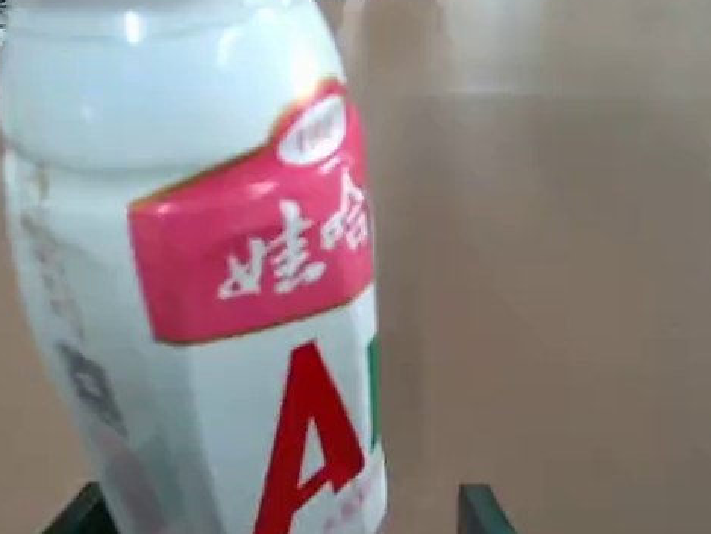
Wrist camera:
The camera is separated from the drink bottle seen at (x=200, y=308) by 7.2 centimetres.
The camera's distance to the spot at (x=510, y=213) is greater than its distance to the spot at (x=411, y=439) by 13.2 centimetres.
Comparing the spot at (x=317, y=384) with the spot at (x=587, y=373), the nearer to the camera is the spot at (x=317, y=384).
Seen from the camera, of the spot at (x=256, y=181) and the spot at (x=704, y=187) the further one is the spot at (x=704, y=187).
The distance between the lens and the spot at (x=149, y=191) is 6.5 centimetres.
